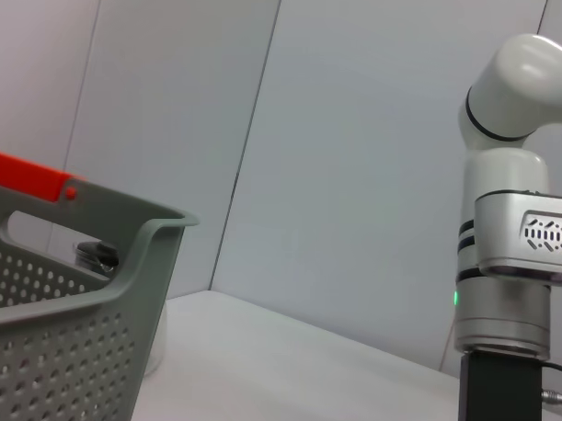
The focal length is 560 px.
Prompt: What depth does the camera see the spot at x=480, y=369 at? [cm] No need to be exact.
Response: Approximately 40 cm.

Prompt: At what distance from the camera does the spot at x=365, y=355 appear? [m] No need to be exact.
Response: Close to 0.80 m.

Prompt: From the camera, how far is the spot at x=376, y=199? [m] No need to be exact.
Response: Around 0.86 m.

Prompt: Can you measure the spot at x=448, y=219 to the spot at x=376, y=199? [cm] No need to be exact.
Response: It comes to 11 cm.

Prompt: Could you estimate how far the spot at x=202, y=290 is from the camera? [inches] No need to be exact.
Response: The camera is 36 in from the spot at x=202, y=290.

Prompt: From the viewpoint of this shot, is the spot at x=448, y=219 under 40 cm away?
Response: No

